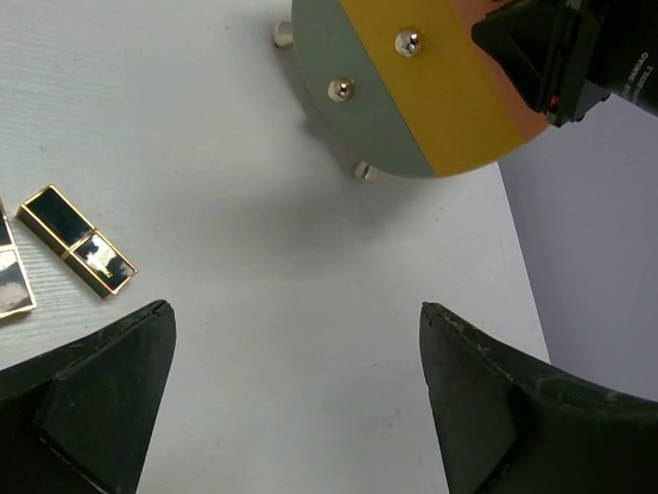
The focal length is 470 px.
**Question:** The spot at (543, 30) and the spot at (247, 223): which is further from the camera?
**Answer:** The spot at (247, 223).

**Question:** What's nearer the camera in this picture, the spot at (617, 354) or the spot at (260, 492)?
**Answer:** The spot at (260, 492).

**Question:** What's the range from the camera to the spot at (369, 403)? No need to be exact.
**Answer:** Approx. 425 mm.

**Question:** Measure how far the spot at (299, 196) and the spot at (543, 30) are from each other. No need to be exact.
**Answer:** Approx. 234 mm.

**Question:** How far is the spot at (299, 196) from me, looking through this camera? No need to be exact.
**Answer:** Approx. 431 mm.

